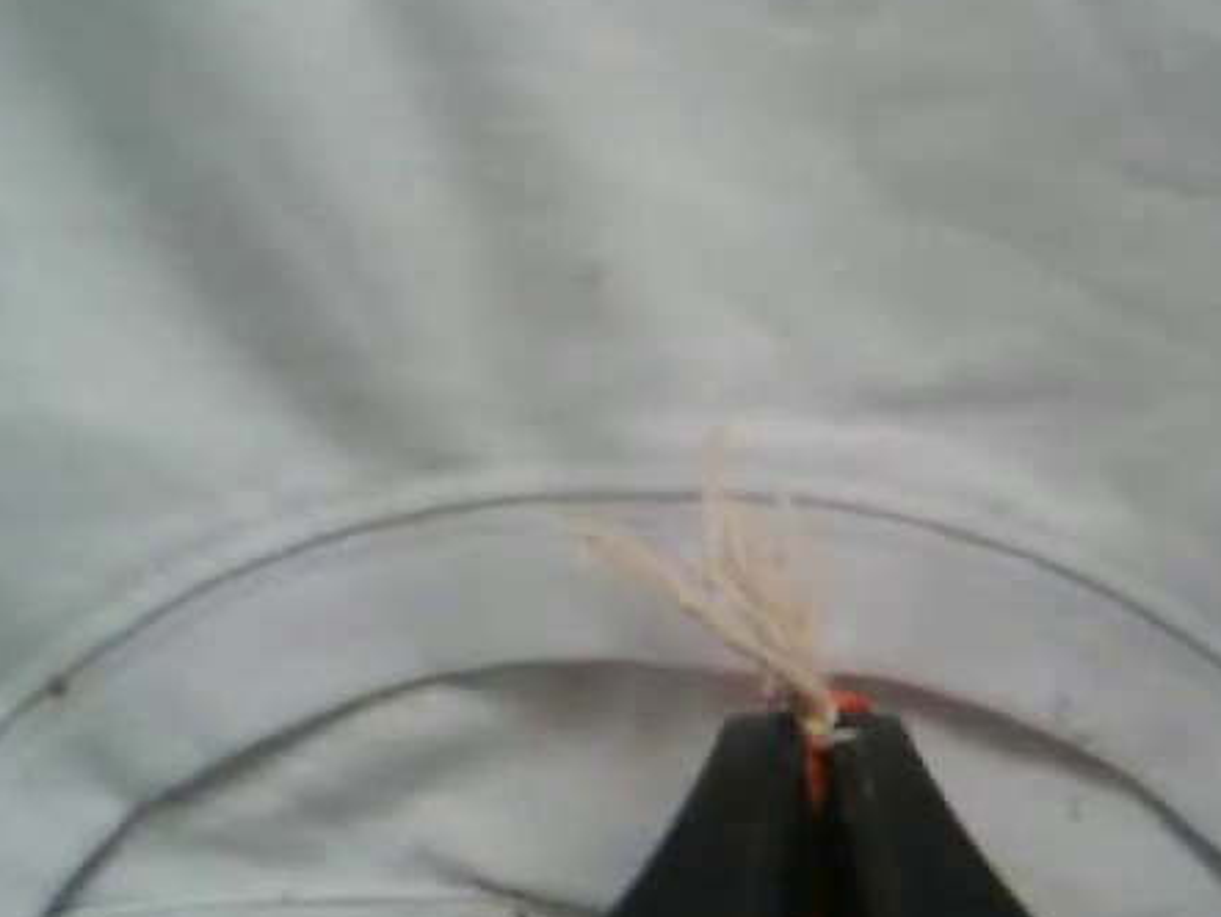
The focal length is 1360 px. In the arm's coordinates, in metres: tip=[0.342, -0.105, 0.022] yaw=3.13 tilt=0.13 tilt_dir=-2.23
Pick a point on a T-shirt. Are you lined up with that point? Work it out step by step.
T-shirt: pixel (1172, 244)
Spot straight below the gripper: (801, 683)
Offset right in the picture ~ 0.041 m
Offset up in the picture ~ 0.045 m
Picture right, in the arm's axes = (cos(yaw), sin(yaw)) = (cos(3.13), sin(3.13)) = (-1.000, 0.012)
Picture up, in the arm's axes = (-sin(yaw), cos(yaw)) = (-0.012, -1.000)
Move = offset right * picture right + offset up * picture up = 0.041 * (-1.000, 0.012) + 0.045 * (-0.012, -1.000) = (-0.042, -0.045) m
New position = tip + move = (0.342, -0.105) + (-0.042, -0.045) = (0.300, -0.150) m
Length of the move = sqrt((-0.042)**2 + (-0.045)**2) = 0.062 m
Lined up (within 0.02 m)? 0.062 >= 0.02, so no
